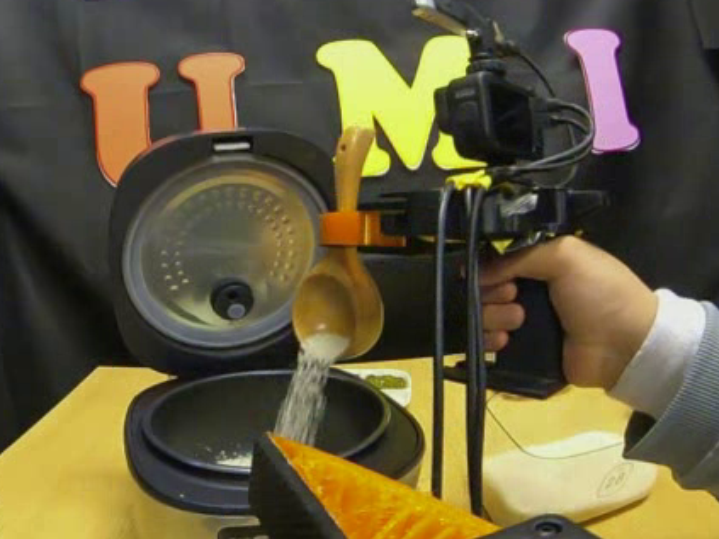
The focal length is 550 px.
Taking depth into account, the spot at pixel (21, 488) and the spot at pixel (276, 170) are 0.456 m apart.
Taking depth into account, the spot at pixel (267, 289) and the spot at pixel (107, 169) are 0.581 m apart.
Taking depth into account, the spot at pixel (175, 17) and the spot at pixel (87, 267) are 0.569 m apart.
